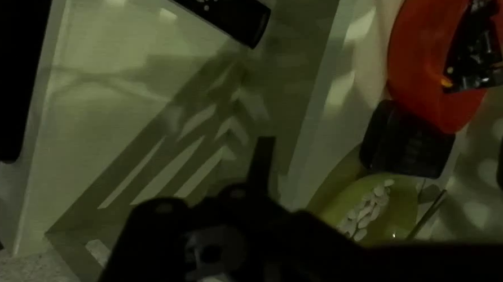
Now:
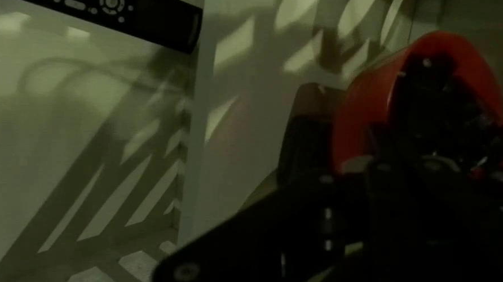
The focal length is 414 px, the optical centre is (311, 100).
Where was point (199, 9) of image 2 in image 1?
[268, 9]
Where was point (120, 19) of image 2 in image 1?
[206, 7]
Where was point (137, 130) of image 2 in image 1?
[196, 110]
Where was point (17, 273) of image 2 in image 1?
[77, 224]
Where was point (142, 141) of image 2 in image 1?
[199, 121]
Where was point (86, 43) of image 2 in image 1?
[172, 24]
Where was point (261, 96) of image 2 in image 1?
[365, 76]
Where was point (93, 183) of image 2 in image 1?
[153, 153]
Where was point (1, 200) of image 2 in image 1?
[79, 153]
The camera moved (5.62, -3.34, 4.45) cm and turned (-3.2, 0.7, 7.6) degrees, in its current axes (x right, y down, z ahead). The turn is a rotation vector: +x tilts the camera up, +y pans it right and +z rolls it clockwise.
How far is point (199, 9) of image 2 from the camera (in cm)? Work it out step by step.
Match in image 1: (268, 9)
Lens distortion: small
With the camera's turn undone = (268, 9) rotated by (3.2, -0.7, -7.6) degrees = (249, -9)
Shift in x = 249 − 199 = 50 px
Pixels from centre = 249 − 311 = -62 px
Depth = (focal length × move right − pixels from centre × move ahead) / shift = (414 × 5.62 − (-62) × 4.45) / 50 = (2326.68 − (-275.9)) / 50 = 2602.58 / 50 = 52.1 cm
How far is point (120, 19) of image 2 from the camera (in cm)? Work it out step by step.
Match in image 1: (206, 7)
Lens distortion: small
With the camera's turn undone = (206, 7) rotated by (3.2, -0.7, -7.6) degrees = (186, -3)
Shift in x = 186 − 120 = 66 px
Pixels from centre = 186 − 311 = -125 px
Depth = (focal length × move right − pixels from centre × move ahead) / shift = (414 × 5.62 − (-125) × 4.45) / 66 = (2326.68 − (-556.25)) / 66 = 2882.93 / 66 = 43.7 cm
